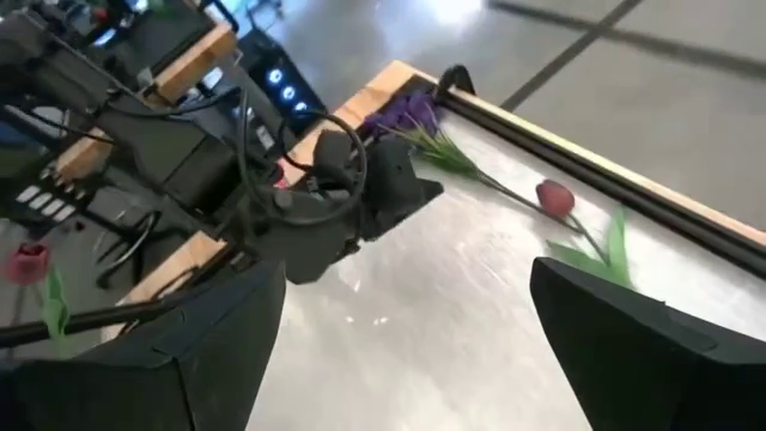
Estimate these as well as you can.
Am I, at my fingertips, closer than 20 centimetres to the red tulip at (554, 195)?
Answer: No.
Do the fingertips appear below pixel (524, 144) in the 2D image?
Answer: Yes.
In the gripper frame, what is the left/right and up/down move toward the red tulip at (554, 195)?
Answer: Right 18.5 centimetres and down 8.1 centimetres.
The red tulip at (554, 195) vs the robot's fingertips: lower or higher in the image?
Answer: Higher.
